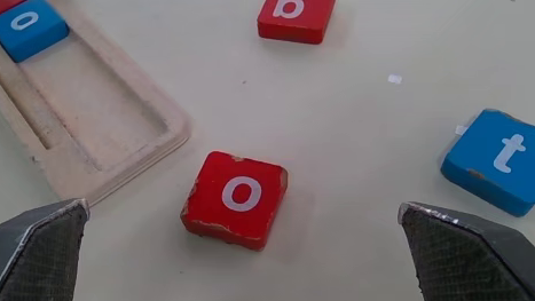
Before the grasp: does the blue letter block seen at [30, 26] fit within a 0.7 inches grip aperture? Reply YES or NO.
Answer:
NO
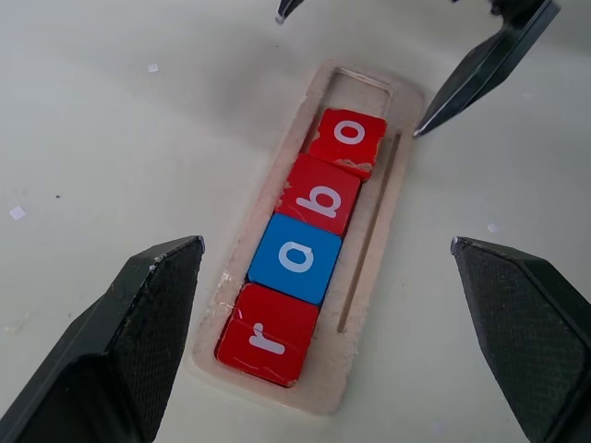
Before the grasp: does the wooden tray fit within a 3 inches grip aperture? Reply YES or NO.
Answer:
YES
